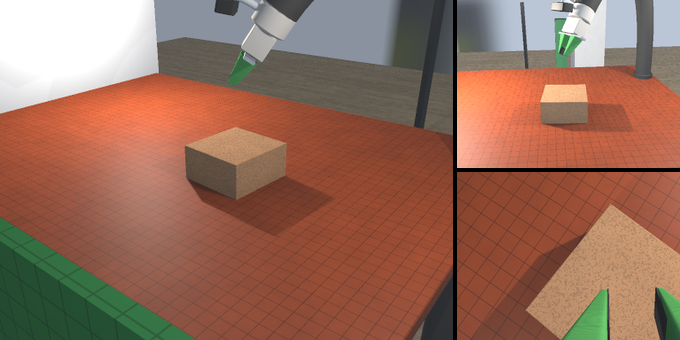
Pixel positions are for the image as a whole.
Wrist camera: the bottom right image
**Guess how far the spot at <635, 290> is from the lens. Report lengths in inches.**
approximately 9.8 in

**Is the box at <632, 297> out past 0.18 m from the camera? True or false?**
true

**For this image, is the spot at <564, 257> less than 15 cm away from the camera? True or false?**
false

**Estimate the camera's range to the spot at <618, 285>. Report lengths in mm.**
approximately 252 mm

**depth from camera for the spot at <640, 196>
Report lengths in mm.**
approximately 332 mm

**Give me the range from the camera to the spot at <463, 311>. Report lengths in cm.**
approximately 35.8 cm

